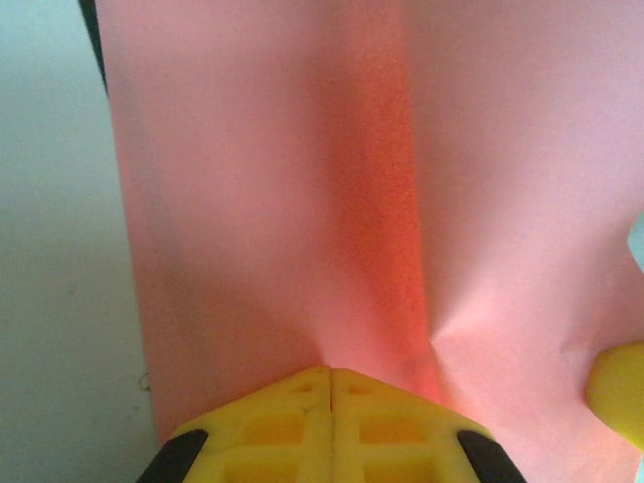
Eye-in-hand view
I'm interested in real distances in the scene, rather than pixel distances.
A straight line from point (209, 181) to point (220, 118) would be 1.2 cm long.
Out of point (525, 329) and point (159, 24), the one further from the camera is point (525, 329).
A straight line from point (525, 329) to point (159, 24) would be 11.5 cm long.
The picture puts point (209, 181) at a depth of 7.5 cm.
